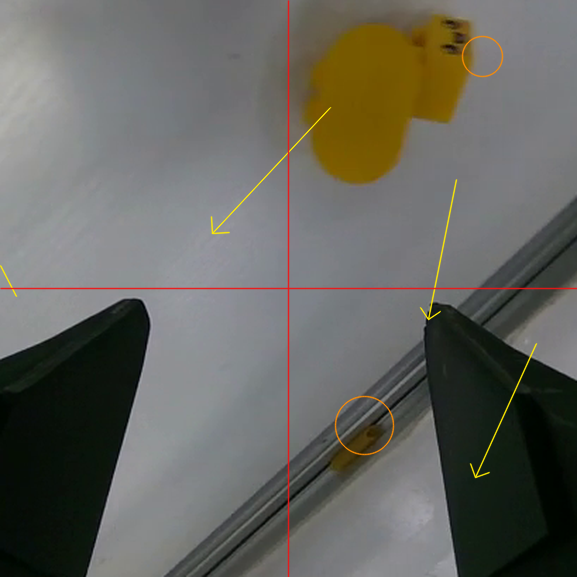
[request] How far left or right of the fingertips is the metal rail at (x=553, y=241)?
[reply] Probably 15.8 cm to the right.
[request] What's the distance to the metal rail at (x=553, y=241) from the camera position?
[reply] 33.3 cm or so.
